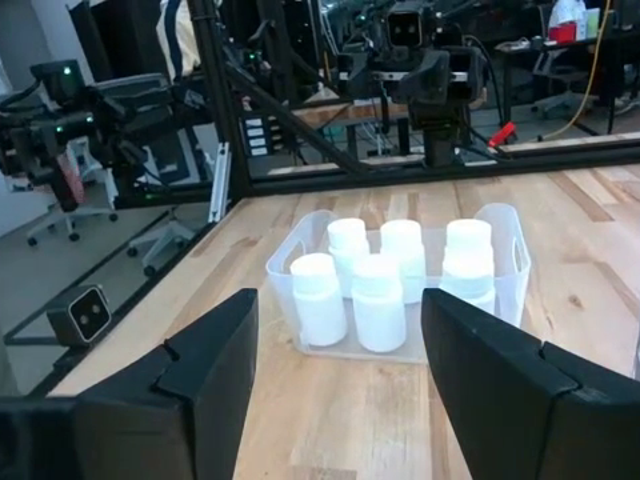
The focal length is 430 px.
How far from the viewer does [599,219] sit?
520 millimetres

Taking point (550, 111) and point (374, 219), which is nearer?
point (374, 219)

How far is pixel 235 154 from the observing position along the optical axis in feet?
2.530

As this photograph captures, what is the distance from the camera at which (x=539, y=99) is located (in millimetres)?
3576

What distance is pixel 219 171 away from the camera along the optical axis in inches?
29.54

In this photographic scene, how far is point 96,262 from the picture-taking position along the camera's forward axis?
8.994ft

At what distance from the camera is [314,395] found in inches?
12.72

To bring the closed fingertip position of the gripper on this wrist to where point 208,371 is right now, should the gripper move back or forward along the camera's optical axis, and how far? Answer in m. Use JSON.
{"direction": "back", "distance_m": 0.040}

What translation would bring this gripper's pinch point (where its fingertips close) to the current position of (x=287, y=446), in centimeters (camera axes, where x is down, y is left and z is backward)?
(11.8, 3.0, -17.6)

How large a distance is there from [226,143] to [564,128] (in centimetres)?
339.9

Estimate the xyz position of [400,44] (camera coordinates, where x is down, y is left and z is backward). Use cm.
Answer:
(-23.9, -9.8, -53.1)

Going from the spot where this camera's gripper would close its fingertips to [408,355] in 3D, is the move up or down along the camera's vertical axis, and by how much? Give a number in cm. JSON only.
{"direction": "down", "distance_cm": 6.9}

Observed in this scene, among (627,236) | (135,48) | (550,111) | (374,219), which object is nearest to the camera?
(627,236)

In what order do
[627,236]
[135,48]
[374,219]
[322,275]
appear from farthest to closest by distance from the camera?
[135,48]
[374,219]
[627,236]
[322,275]

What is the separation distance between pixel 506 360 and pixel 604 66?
14.077ft

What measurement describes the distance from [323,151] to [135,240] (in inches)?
95.45

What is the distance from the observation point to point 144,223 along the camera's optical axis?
326.1cm

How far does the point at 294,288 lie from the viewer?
34.0 cm

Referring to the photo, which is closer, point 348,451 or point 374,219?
point 348,451

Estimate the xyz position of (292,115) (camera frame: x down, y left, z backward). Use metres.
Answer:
(-0.216, 0.048, -0.751)

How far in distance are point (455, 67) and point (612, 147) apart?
14.09 inches

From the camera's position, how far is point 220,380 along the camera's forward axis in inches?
2.97

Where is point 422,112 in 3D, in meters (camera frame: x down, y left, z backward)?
(-0.196, -0.157, -0.671)

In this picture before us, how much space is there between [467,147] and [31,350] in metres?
2.045

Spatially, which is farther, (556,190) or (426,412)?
(556,190)

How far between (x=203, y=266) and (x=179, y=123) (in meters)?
0.397

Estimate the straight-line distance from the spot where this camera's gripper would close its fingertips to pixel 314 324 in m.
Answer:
0.243
